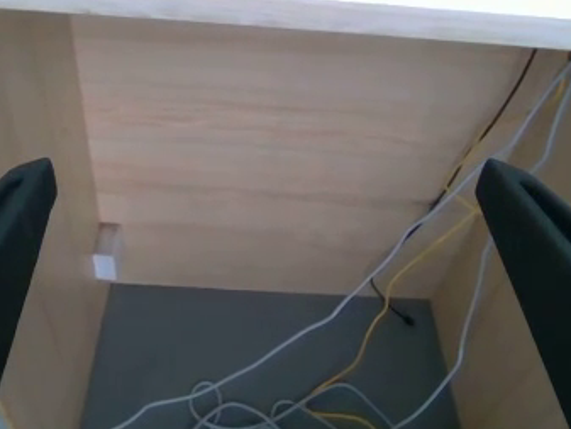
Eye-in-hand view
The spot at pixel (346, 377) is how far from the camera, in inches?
~45.1 inches
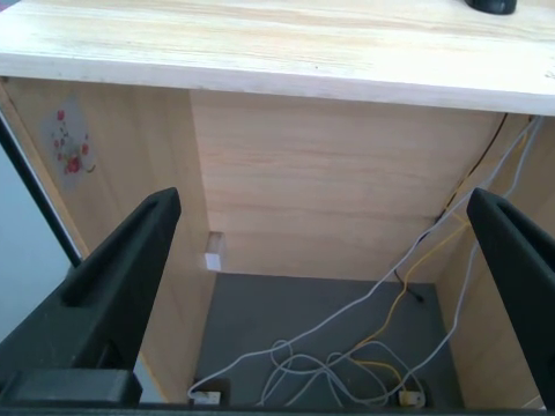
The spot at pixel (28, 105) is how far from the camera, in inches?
~14.6 inches
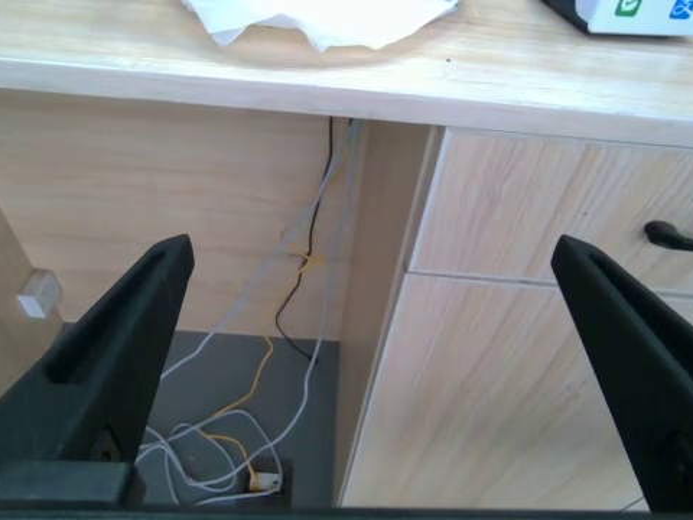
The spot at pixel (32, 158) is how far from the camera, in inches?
~34.3 inches
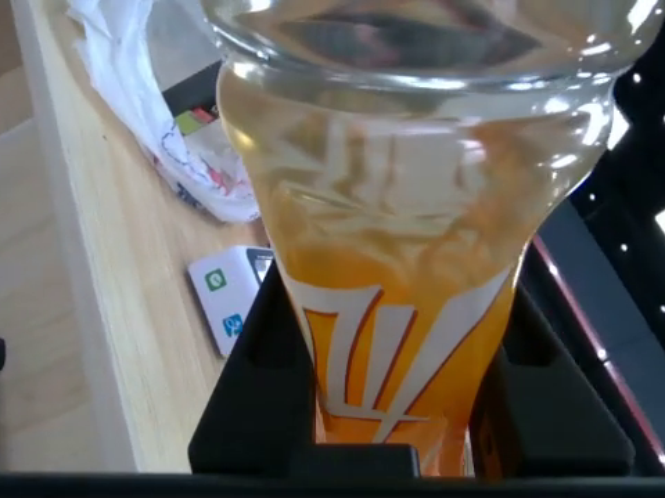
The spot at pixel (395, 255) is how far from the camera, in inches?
~2.8 inches
